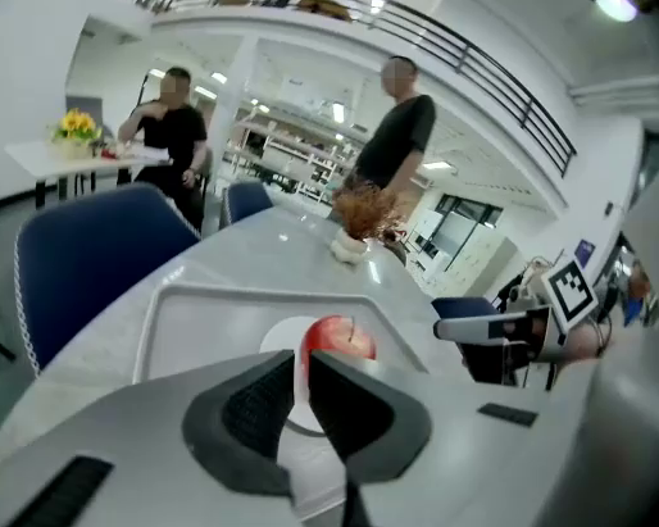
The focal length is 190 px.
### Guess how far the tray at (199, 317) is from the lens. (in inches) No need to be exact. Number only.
8

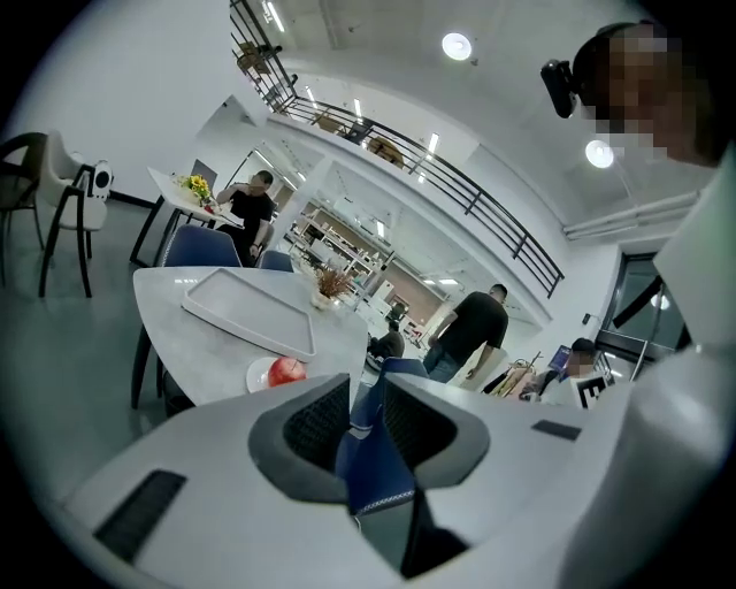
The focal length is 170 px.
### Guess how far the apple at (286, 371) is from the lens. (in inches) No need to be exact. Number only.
12

